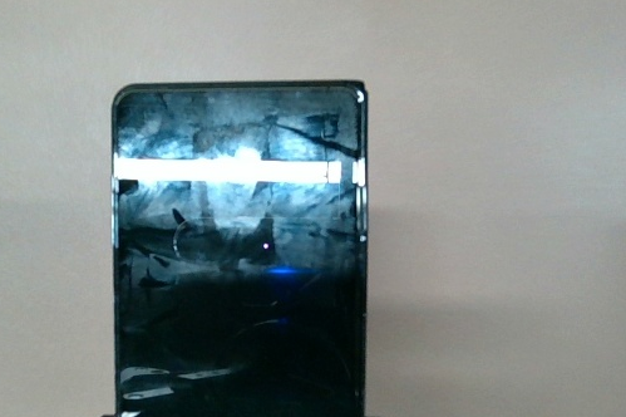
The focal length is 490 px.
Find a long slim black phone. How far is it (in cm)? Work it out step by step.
Pixel: (240, 177)
Endpoints: (116, 320), (363, 320)
Apparent span = 363 - 116 = 247 px
True span ~ 7.1 cm
Distance = focal length * true span / apparent span = 490 * 7.1 / 247 = 14.1 cm
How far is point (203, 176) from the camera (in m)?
0.14
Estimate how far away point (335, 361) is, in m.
0.14
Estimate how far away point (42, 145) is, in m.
0.29
